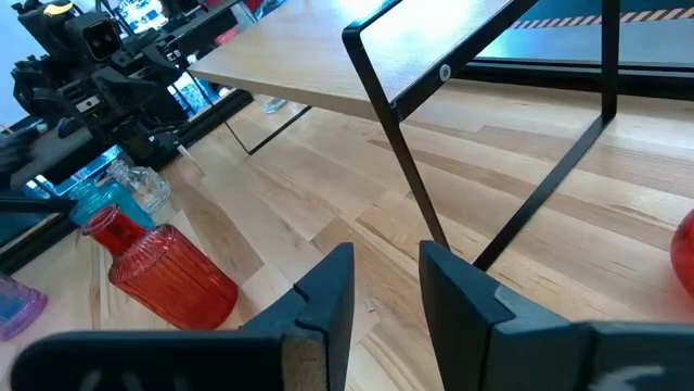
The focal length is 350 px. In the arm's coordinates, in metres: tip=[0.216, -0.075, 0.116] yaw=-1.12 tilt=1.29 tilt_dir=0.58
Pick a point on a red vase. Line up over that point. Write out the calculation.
Red vase: at (163, 272)
Where the gripper would land: below the picture
Gap right in the picture ≈ -0.197 m
Gap up in the picture ≈ 0.101 m
Picture right, in the arm's axes = (cos(yaw), sin(yaw)) = (cos(-1.12), sin(-1.12)) = (0.436, -0.900)
Picture up, in the arm's axes = (-sin(yaw), cos(yaw)) = (0.900, 0.436)
Move = gap right * picture right + gap up * picture up = -0.197 * (0.436, -0.900) + 0.101 * (0.900, 0.436) = (0.005, 0.221) m
New position = tip + move = (0.216, -0.075) + (0.005, 0.221) = (0.221, 0.146) m
Distance to move = sqrt(0.005^2 + 0.221^2) = 0.221 m
Lined up already (within 0.02 m)? 0.221 >= 0.02, so no
